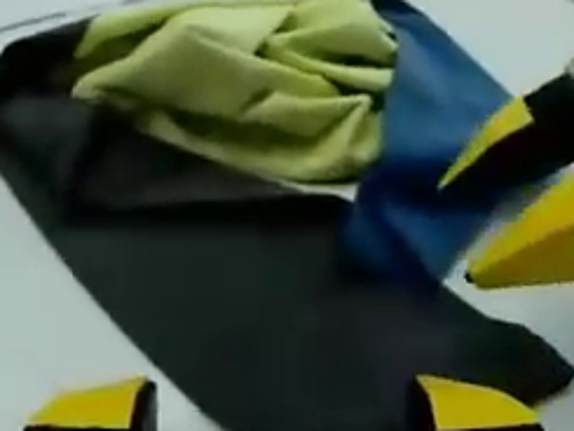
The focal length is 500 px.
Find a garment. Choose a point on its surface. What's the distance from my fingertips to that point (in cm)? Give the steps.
Where the fingertips would meet: at (272, 366), depth ≈ 12.4 cm
Garment: at (268, 85), depth ≈ 21.5 cm
Forward = object depth - fingertip depth = 21.5 - 12.4 = 9.1 cm
Right of the fingertips ≈ -0.4 cm
Down from the fingertips ≈ -8.9 cm
Distance = sqrt(forward^2 + right^2 + down^2) = sqrt(9.1^2 + (-0.4)^2 + (-8.9)^2) = 12.7 cm
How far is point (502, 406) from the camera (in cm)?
9.3
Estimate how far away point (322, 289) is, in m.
0.17
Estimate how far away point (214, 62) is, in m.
0.21
